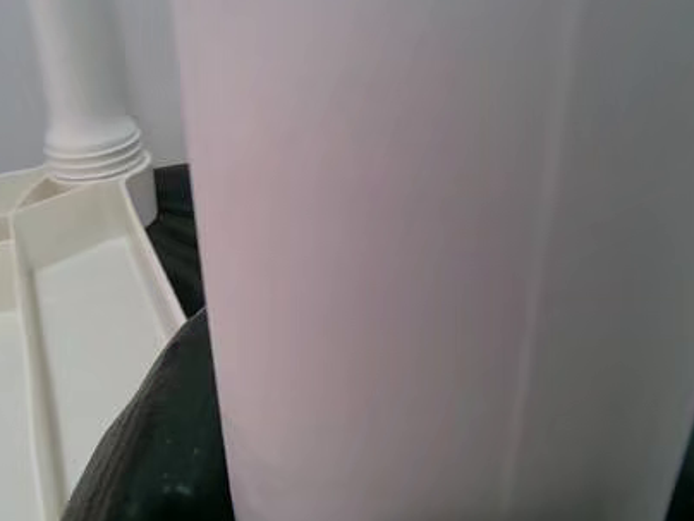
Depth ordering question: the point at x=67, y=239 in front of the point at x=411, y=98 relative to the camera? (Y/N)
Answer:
N.
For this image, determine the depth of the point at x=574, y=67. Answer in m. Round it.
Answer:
Looks like 0.04 meters.
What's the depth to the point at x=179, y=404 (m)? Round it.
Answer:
It's roughly 0.06 meters from the lens.
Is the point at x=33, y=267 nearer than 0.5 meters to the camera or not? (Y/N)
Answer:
Y.
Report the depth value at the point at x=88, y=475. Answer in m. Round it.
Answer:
Estimated at 0.06 meters.
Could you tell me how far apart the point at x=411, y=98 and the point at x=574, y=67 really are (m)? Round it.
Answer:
Close to 0.01 meters.
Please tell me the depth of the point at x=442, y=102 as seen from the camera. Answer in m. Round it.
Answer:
Looks like 0.04 meters.
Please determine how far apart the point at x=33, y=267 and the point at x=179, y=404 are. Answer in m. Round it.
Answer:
They're about 0.22 meters apart.
